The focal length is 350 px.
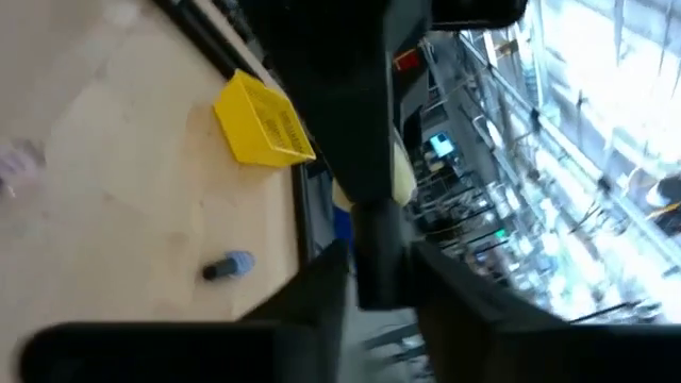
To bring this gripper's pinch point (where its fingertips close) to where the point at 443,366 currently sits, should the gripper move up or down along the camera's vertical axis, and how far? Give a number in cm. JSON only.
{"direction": "down", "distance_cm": 2.0}

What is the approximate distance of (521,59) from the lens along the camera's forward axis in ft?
14.21

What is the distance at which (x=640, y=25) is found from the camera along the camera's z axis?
302.7 centimetres

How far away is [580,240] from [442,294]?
16.303 feet

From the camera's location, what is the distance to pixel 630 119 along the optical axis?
3.35 m

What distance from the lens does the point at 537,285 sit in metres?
4.75

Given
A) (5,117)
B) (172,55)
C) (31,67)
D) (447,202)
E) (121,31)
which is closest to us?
(5,117)

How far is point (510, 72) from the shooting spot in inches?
175.18

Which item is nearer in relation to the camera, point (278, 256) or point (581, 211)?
point (278, 256)

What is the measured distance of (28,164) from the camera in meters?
0.20

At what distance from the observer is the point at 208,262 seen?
1.028 feet

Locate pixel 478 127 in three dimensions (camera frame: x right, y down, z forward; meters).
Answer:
(1.953, -0.972, 4.925)

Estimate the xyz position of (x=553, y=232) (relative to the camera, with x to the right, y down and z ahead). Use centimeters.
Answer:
(279.3, 49.6, 451.0)

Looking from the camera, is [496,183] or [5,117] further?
[496,183]

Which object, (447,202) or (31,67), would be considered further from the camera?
(447,202)

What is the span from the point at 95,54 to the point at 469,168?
530.4 cm

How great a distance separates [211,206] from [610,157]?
451.6cm

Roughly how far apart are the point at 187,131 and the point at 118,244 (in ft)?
0.56

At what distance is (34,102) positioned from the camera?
233 mm

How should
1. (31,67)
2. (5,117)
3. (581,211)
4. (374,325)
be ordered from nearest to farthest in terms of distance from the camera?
(5,117)
(31,67)
(374,325)
(581,211)

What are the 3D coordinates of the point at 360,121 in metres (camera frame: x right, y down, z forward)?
(0.005, -0.019, 0.089)

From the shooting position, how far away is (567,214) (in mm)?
4284

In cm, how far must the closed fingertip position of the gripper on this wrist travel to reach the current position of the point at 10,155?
21.9

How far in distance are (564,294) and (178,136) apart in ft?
17.56

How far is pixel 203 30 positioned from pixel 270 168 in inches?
8.63

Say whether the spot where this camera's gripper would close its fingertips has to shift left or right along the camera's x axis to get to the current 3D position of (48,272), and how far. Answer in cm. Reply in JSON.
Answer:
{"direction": "left", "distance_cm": 17.8}

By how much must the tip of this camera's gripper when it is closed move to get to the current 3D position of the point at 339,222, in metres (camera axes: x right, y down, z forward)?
(-0.030, 0.234, 3.008)
